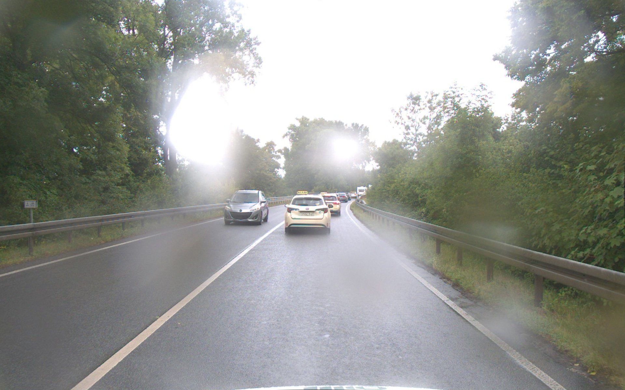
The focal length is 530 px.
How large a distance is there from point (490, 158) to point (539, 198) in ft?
27.0

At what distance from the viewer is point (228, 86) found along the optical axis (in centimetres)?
4880

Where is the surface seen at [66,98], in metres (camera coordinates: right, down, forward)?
(-8.43, -3.00, 17.66)

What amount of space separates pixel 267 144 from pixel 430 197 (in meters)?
54.9

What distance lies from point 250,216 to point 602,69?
55.9ft

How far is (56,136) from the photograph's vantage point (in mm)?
14650

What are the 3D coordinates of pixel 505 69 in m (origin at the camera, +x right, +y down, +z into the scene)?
(4.61, -2.87, 12.88)

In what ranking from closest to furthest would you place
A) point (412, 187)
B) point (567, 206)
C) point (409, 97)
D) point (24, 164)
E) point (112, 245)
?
1. point (567, 206)
2. point (112, 245)
3. point (24, 164)
4. point (412, 187)
5. point (409, 97)

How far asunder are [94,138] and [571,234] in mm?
20795

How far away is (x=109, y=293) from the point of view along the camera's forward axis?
8.03 meters

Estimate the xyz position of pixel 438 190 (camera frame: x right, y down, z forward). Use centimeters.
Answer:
(428, -5, 1863)

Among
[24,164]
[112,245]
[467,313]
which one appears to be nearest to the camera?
[467,313]

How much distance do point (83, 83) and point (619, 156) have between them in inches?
781

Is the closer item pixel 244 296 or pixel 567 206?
pixel 244 296

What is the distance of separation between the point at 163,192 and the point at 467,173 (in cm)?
2007

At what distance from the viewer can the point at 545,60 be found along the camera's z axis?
12.6m

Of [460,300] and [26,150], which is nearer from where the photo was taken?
[460,300]

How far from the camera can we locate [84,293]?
8130mm

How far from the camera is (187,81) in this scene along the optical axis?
4792 centimetres

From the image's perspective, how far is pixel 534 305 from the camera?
7118 millimetres

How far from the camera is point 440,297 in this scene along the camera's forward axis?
7.90 m

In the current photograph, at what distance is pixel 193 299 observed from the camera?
25.3ft

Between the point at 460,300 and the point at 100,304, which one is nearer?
the point at 100,304
